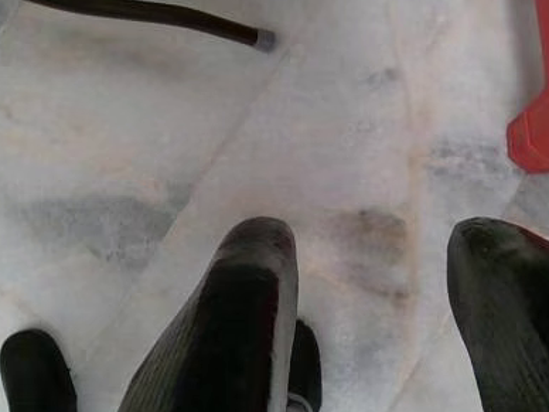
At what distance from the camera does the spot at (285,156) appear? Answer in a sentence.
The spot at (285,156) sits about 67.8 cm away.
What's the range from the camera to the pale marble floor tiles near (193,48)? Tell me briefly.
Depth: 70.2 cm.
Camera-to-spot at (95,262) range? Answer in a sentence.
The spot at (95,262) sits about 67.7 cm away.
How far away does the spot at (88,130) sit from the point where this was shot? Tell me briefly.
69.8 cm from the camera.
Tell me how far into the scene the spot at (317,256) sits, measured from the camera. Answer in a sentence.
The depth is 66.2 cm.
